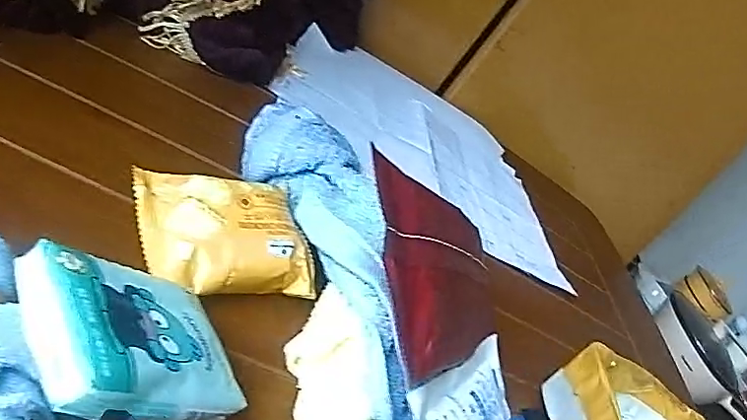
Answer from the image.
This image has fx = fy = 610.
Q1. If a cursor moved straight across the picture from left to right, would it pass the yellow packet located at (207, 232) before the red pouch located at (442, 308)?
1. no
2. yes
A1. 2

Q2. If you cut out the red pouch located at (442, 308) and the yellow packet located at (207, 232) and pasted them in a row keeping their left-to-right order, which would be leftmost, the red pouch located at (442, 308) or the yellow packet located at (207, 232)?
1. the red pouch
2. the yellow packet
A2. 2

